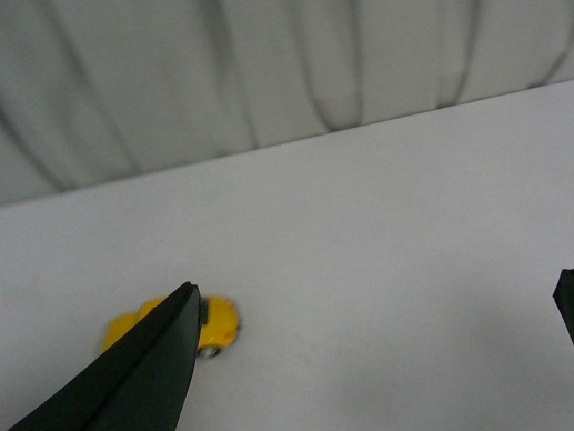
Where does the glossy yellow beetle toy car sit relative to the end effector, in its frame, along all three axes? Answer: Move the gripper 91 mm to the left, 203 mm down and 167 mm forward.
